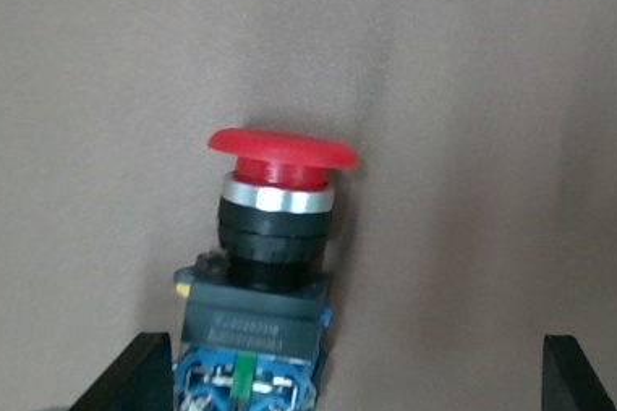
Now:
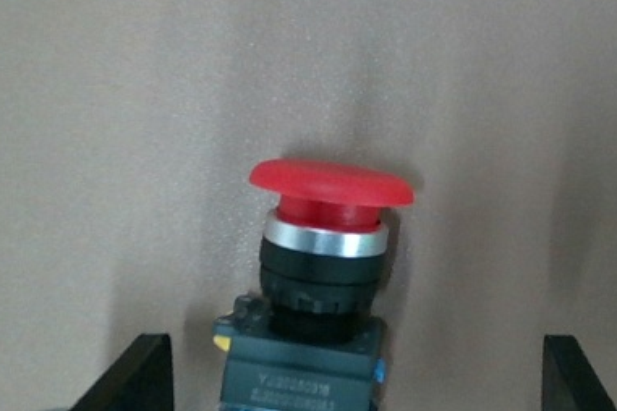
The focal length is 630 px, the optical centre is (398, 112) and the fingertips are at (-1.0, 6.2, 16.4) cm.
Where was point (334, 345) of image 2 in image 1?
[284, 292]
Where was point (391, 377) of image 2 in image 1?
[341, 326]
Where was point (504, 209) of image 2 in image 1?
[469, 186]
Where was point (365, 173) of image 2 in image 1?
[313, 139]
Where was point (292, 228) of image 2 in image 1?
[245, 187]
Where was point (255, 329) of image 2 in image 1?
[213, 278]
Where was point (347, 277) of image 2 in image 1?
[295, 231]
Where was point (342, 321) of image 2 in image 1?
[291, 270]
